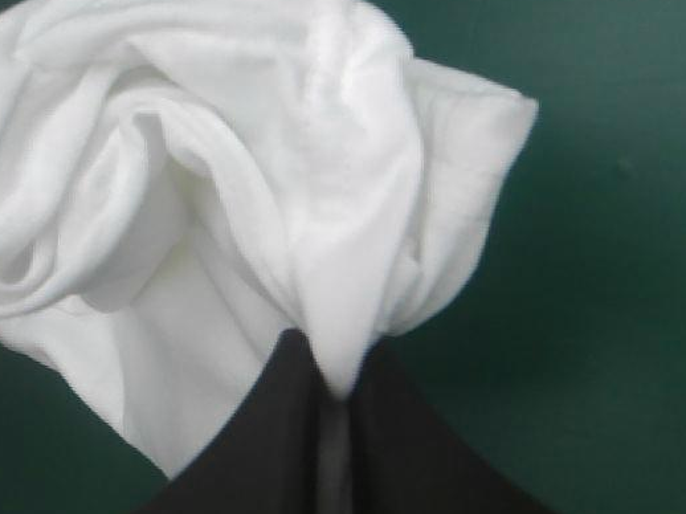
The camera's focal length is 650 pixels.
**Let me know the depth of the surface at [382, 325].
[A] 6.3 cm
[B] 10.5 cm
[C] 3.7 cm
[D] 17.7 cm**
B

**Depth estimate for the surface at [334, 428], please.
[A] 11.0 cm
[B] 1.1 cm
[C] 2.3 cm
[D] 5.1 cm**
A

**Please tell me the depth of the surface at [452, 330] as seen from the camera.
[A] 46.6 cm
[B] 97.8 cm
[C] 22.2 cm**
C

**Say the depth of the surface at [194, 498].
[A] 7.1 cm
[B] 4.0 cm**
A

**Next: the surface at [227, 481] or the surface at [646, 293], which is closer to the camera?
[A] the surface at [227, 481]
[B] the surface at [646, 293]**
A

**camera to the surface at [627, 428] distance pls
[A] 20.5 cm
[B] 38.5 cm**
A

